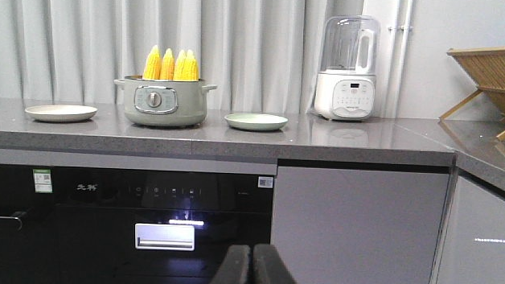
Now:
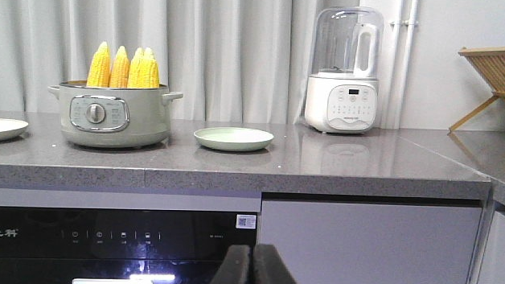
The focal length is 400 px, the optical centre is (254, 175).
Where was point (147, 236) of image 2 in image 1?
[191, 191]
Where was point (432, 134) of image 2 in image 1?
[423, 122]
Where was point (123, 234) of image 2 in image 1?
[173, 190]
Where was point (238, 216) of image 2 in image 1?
[259, 177]
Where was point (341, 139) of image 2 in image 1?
[344, 125]
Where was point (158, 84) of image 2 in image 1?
[198, 78]
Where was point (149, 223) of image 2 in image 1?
[193, 181]
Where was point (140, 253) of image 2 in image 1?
[186, 204]
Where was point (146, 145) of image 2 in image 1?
[189, 125]
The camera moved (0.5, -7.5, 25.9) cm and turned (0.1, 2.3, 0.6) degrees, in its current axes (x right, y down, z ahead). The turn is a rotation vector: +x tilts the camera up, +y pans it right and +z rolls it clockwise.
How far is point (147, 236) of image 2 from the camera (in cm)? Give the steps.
In image 1: (191, 191)
Lens distortion: small
With the camera's turn undone = (191, 191) rotated by (-0.1, -2.3, -0.6) degrees = (175, 193)
Shift in y = 193 - 236 = -43 px
Pixels from centre = 193 - 175 = 18 px
Depth = (focal length * move down - pixels from centre * move ahead) / shift = (400 * (-7.5) - 18 * 25.9) / (-43) = (-3000 - 466.2) / (-43) = -3466.2 / (-43) = 80.6 cm
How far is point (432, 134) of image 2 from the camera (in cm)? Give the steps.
In image 1: (423, 122)
Lens distortion: small
With the camera's turn undone = (423, 122) rotated by (-0.1, -2.3, -0.6) degrees = (404, 122)
Shift in x = 404 - 432 = -28 px
Pixels from centre = 404 - 254 = 150 px
Depth = (focal length * move right - pixels from centre * move ahead) / shift = (400 * 0.5 - 150 * 25.9) / (-28) = (200 - 3885) / (-28) = -3685 / (-28) = 131.6 cm
